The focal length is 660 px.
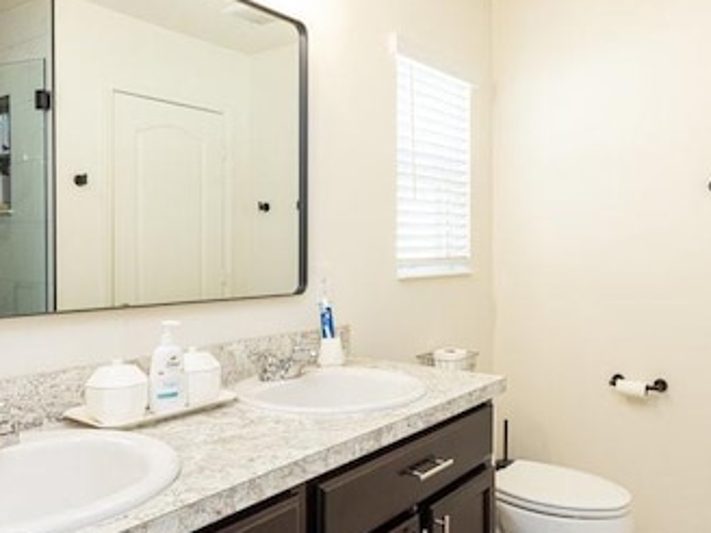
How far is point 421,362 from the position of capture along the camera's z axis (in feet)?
7.73

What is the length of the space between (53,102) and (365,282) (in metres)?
1.09

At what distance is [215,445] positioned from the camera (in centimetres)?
113

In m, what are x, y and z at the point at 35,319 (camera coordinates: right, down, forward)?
(-0.63, 0.11, 1.31)

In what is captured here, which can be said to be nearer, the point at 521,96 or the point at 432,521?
the point at 432,521

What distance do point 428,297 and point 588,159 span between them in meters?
0.88

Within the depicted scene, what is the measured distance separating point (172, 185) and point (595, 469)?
80.1 inches

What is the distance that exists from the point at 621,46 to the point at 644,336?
1.13 m

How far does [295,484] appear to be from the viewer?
1046mm

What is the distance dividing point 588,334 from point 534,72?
1.12 m

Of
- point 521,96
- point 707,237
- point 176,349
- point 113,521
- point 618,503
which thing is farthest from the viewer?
point 521,96

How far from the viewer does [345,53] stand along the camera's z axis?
82.3 inches

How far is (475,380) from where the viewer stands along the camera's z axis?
166 cm

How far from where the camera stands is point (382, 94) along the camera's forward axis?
2.24 meters

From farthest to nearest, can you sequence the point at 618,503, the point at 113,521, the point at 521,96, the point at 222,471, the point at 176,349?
the point at 521,96 → the point at 618,503 → the point at 176,349 → the point at 222,471 → the point at 113,521

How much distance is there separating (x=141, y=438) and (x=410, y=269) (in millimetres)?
1404

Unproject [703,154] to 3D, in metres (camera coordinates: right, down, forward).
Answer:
(1.27, -0.40, 2.39)

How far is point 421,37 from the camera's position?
95.6 inches

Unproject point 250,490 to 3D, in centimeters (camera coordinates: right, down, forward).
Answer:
(-16, 33, 96)

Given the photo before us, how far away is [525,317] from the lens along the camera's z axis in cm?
281

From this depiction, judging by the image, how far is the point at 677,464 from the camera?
243cm

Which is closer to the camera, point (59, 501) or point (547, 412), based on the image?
point (59, 501)
